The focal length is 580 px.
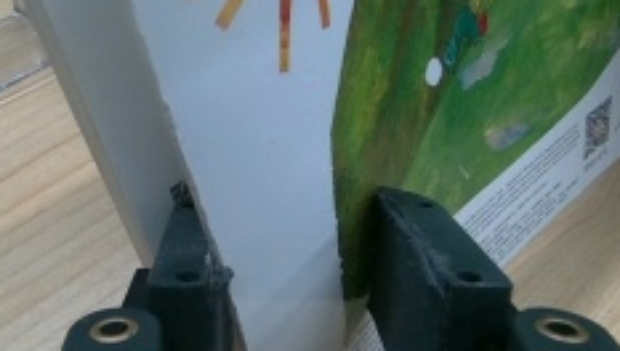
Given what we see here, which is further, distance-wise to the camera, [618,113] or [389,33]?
[618,113]

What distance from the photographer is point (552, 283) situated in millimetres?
165

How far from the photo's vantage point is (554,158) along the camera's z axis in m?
0.17

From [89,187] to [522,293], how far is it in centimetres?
13.3

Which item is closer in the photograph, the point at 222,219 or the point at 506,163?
the point at 222,219

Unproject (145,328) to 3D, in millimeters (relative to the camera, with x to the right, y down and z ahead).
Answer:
(-19, 18, 64)

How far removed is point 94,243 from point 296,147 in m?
0.11

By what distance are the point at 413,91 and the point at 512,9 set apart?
0.107 ft

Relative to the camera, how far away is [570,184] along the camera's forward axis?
181 millimetres

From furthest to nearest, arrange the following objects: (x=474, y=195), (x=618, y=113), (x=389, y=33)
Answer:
(x=618, y=113) → (x=474, y=195) → (x=389, y=33)

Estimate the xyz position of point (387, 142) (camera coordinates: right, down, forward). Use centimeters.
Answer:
(1.2, -0.5, 9.5)

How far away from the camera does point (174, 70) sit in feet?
0.21

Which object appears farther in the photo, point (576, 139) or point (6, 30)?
point (6, 30)

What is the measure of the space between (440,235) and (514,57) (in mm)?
57

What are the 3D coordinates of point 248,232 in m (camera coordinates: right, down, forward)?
(-0.008, 0.008, 0.076)

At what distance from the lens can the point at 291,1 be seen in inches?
2.96

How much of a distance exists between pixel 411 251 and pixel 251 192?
0.076ft

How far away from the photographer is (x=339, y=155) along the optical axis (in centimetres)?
8.7

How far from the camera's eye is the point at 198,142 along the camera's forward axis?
6.9 cm

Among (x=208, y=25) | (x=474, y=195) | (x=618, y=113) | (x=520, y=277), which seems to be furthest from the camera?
(x=618, y=113)

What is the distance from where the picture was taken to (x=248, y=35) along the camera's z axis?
71mm

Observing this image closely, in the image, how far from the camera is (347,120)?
87 millimetres

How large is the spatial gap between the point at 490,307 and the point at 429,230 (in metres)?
0.02
